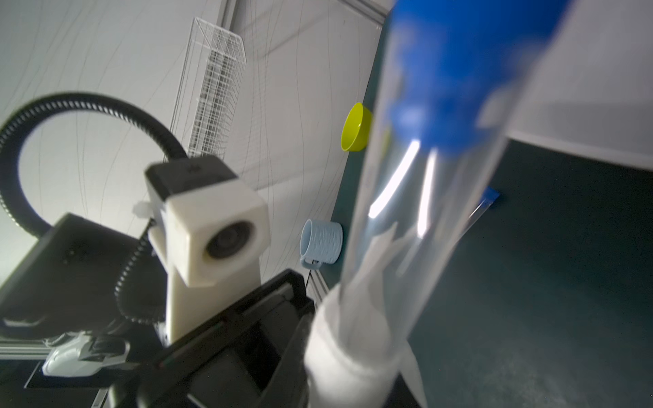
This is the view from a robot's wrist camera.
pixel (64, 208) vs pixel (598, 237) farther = Pixel (64, 208)
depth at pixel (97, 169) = 52.0 cm
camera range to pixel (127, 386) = 9.6 cm
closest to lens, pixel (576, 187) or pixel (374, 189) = Pixel (374, 189)
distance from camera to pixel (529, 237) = 21.4 cm
